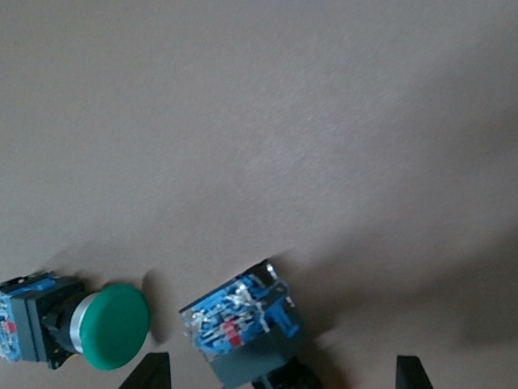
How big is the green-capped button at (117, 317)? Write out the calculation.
Physical size: about 3.8 cm
Endpoints: (96, 367), (132, 286)
Apparent size = sqrt((132 - 96)^2 + (367 - 286)^2) = 89 px
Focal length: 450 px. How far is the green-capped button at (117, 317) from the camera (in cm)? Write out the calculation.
Depth = focal length * physical size / apparent size = 450 * 3.8 / 89 = 19.2 cm
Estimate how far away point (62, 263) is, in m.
0.234
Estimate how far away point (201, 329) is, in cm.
18.3
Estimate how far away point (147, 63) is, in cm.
19.9
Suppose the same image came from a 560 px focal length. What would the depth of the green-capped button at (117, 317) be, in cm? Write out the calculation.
Depth = focal length * physical size / apparent size = 560 * 3.8 / 89 = 23.9 cm
